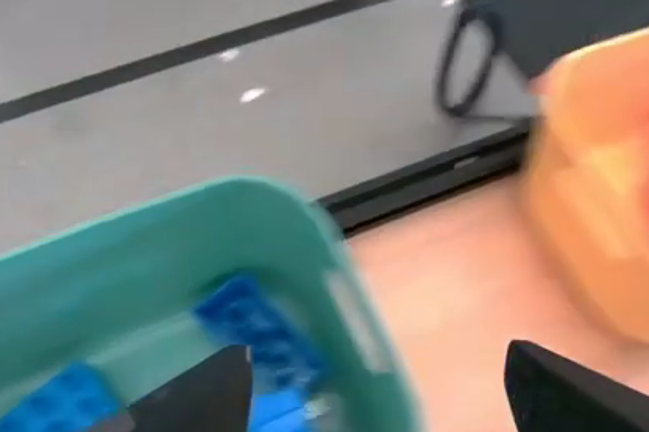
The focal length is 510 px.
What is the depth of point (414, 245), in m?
0.273
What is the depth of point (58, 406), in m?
0.225
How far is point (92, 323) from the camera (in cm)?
23.7
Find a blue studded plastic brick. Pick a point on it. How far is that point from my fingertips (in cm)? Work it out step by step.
Where the fingertips would meet: at (380, 368), depth ≈ 11.0 cm
Blue studded plastic brick: at (241, 317), depth ≈ 25.0 cm
Forward = object depth − fingertip depth = 25.0 − 11.0 = 14.0 cm
Right of the fingertips ≈ -5.6 cm
Down from the fingertips ≈ -0.1 cm
Distance = √(forward² + right² + down²) = √(14.0² + (-5.6)² + (-0.1)²) = 15.1 cm
